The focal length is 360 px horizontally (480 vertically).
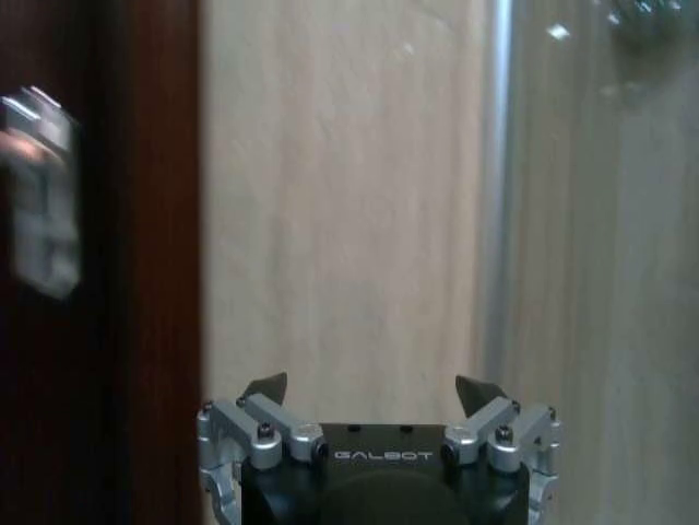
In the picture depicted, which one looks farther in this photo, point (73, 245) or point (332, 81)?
point (332, 81)

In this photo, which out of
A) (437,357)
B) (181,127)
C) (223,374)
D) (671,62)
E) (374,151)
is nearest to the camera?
(181,127)

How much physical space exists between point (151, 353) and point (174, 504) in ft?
0.358

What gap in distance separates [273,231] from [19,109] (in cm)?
22.7

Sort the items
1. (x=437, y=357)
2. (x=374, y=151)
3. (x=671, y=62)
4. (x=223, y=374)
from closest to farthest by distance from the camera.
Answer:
1. (x=223, y=374)
2. (x=374, y=151)
3. (x=437, y=357)
4. (x=671, y=62)

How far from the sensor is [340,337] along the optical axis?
0.456 metres

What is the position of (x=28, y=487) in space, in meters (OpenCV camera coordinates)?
(-0.291, 0.149, 0.326)

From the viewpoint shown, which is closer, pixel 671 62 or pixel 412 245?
pixel 412 245

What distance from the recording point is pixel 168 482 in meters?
0.327

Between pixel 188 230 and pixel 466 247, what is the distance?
439 millimetres

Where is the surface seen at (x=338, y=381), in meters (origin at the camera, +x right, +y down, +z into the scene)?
(-0.018, 0.109, 0.460)

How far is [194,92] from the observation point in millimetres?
312

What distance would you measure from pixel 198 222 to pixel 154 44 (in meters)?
0.116

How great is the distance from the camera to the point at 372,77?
0.455 metres

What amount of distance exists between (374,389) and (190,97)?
0.348 m

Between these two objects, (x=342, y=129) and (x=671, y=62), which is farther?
(x=671, y=62)

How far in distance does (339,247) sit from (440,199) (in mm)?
198

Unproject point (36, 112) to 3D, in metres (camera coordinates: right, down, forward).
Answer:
(-0.276, -0.102, 0.315)

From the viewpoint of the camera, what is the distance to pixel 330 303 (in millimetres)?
443

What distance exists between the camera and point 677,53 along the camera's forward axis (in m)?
1.030

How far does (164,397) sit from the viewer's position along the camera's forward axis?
12.66 inches

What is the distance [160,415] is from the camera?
0.322m

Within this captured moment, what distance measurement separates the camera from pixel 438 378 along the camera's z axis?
57.7 cm
